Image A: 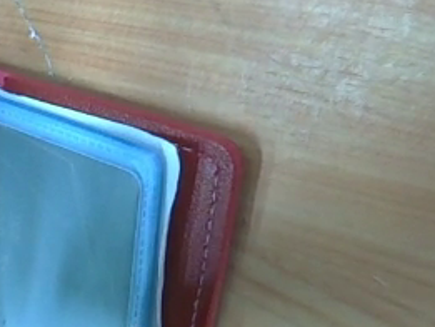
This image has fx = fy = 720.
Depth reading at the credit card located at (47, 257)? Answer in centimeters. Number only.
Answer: 15.4
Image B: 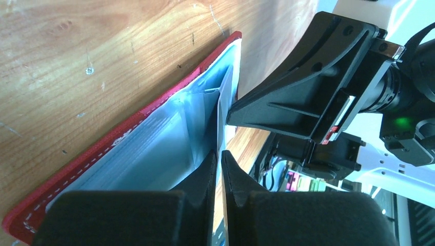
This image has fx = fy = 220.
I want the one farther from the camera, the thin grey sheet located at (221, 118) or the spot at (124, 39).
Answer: thin grey sheet located at (221, 118)
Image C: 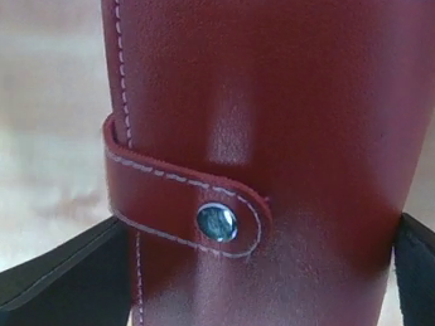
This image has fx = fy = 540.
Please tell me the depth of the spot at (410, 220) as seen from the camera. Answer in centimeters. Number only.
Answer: 12.9
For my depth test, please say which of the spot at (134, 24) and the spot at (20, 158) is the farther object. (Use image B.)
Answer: spot at (134, 24)
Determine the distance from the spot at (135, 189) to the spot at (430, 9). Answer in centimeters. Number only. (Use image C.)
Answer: 7.2
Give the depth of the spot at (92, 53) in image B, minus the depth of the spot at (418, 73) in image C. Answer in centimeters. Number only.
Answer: -2.7
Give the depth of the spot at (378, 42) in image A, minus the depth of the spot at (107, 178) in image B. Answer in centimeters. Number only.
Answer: 2.0
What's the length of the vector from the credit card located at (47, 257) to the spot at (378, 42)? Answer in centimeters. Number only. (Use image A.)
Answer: 8.0
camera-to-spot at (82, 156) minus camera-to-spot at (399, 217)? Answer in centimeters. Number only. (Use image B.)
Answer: -341.5
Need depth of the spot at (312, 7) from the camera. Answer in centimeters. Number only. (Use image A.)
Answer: 12.1
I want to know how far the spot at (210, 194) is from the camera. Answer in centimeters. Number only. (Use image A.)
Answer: 13.4
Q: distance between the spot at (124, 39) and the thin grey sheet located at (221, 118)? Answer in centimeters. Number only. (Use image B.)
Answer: 9.6
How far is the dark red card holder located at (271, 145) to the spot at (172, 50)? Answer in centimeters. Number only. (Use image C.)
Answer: 2.7
